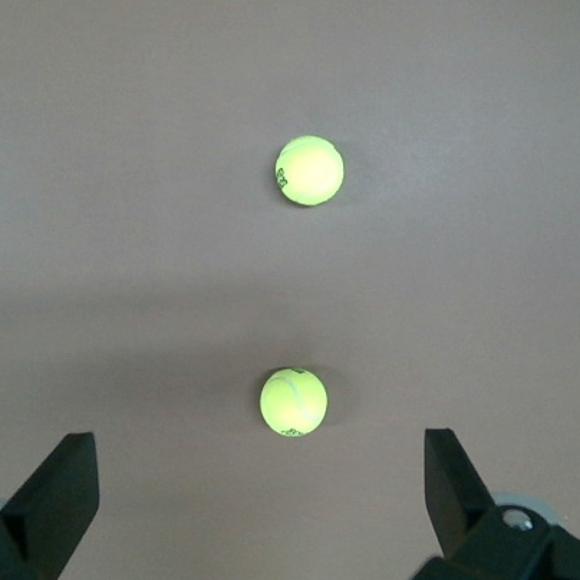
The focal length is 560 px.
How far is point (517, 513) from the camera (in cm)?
10.4
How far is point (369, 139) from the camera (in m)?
0.59
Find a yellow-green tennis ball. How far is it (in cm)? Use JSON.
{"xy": [292, 401], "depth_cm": 53.8}
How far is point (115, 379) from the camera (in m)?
0.59
